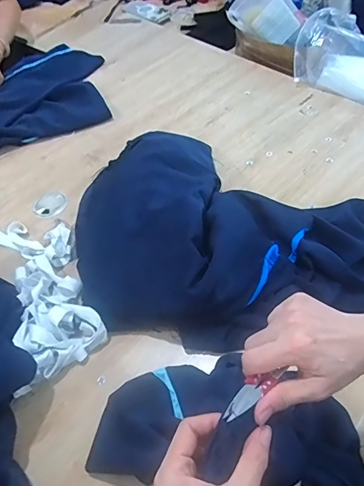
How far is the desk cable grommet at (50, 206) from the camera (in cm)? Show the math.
Edge pixels: (34, 205), (67, 205)
Real size ≈ 6.3 cm
Apparent size = 67 − 34 = 33 px
Focal length ≈ 400 px
Distance from the camera = focal length × real size / apparent size = 400 × 6.3 / 33 = 76.4 cm
